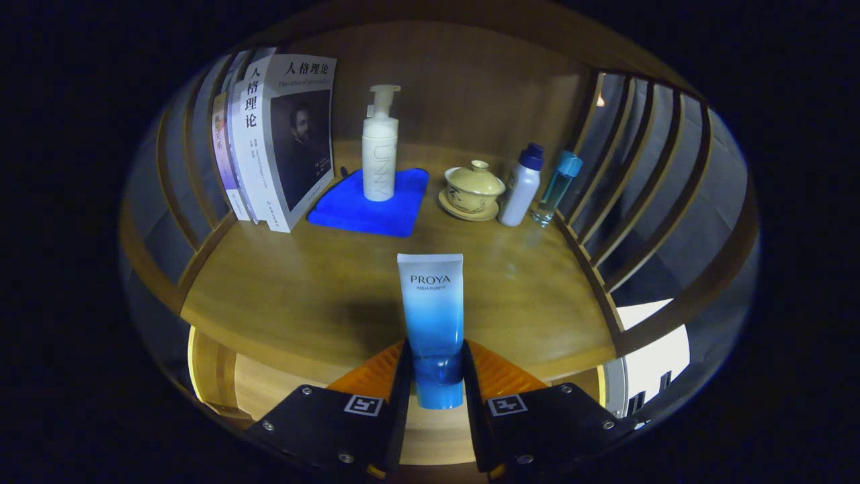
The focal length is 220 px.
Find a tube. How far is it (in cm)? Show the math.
Pixel: (433, 316)
Endpoints: (406, 332), (464, 330)
Size in the image = sqrt((464 - 406)**2 + (332 - 330)**2) = 58 px
Actual size ~ 3.3 cm
Distance = focal length * actual size / size in the image = 220 * 3.3 / 58 = 12.5 cm
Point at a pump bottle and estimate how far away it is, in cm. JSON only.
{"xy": [379, 151], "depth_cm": 22.2}
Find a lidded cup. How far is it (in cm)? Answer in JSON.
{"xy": [472, 190], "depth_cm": 25.2}
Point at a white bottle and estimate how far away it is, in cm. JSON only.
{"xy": [521, 188], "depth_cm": 25.3}
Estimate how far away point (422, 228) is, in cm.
27.4
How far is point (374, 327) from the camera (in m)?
0.17
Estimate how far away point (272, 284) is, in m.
0.18
